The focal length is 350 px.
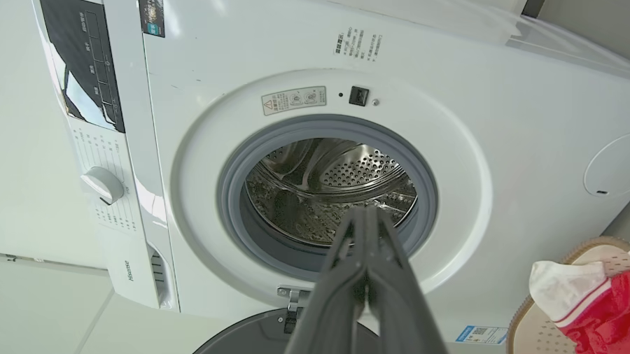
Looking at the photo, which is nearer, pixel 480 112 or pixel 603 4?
pixel 480 112

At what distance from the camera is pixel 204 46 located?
1.314 feet

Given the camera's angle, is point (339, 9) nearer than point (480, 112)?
Yes

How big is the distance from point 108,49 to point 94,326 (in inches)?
46.06

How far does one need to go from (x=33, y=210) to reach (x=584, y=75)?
165.2 centimetres

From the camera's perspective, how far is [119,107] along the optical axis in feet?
1.514

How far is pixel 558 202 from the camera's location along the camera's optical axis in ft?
1.582

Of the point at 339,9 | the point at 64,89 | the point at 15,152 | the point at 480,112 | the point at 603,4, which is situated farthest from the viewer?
the point at 15,152

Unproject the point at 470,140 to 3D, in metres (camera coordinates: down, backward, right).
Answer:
(-0.050, -0.445, 0.207)

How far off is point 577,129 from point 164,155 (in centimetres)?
54.8

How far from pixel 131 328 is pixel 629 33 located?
1.586 m

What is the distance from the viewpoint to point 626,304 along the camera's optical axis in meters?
0.408

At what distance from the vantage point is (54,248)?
4.730 feet

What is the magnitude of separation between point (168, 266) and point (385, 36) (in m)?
0.507

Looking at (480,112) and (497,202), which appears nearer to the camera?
(480,112)

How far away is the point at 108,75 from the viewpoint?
439mm

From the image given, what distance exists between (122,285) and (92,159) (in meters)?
0.263

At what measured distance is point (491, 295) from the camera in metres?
0.617

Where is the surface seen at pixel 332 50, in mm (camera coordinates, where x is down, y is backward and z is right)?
(-138, -386, 19)

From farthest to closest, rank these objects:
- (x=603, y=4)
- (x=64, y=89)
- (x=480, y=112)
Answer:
(x=603, y=4) → (x=64, y=89) → (x=480, y=112)

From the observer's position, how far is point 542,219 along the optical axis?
50.2 cm

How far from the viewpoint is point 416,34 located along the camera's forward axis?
0.368 m

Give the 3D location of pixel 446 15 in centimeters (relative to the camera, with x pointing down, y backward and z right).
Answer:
(-22.5, -47.1, 18.2)
